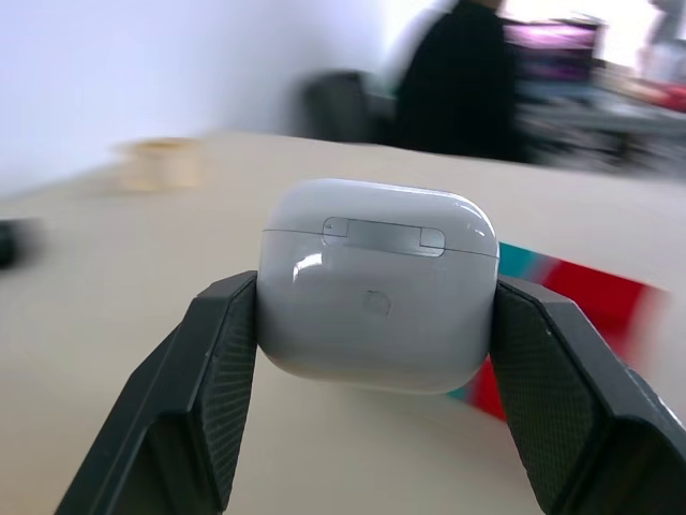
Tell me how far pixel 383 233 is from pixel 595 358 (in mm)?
45

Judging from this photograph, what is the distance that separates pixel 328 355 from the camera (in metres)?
0.090

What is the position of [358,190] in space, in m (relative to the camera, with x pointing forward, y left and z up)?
(0.096, -0.004, 0.016)

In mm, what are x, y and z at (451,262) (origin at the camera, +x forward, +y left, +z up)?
(88, -23, -1)

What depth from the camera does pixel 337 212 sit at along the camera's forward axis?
91 mm

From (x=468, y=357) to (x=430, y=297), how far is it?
0.049 feet

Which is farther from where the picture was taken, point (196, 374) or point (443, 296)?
point (443, 296)

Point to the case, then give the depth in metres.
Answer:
(377, 283), 0.089 metres

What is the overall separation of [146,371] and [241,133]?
2.815ft

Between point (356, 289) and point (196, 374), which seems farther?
point (356, 289)

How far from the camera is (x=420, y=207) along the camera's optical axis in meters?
0.092

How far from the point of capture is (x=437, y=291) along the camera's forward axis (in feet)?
0.286

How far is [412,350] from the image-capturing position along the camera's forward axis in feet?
0.288

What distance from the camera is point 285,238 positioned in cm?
9.2

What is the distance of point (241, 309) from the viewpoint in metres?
0.086

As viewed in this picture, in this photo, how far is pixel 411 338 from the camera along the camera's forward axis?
0.088 meters
